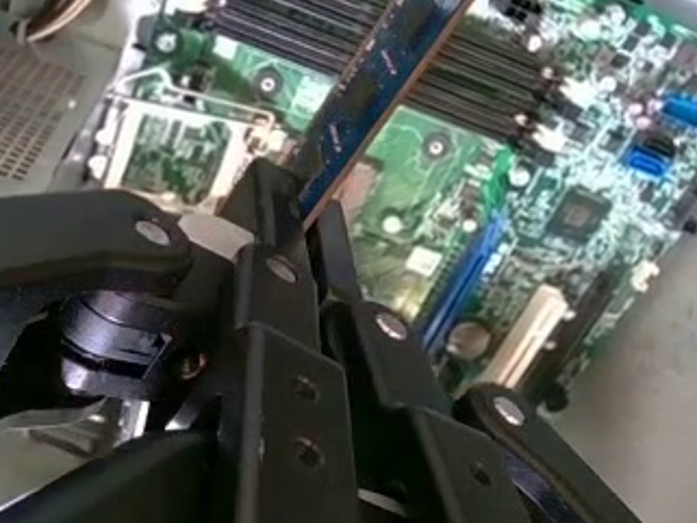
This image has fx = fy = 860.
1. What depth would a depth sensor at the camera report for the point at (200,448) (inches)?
approx. 3 inches
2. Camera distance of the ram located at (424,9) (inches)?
approx. 6 inches
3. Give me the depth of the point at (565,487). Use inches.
approx. 4 inches
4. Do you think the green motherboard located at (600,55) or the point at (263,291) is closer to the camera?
the point at (263,291)
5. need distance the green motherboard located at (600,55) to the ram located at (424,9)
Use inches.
approx. 9 inches
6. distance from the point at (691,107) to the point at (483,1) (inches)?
approx. 4 inches
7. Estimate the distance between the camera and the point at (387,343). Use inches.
approx. 5 inches
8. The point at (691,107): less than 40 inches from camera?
yes
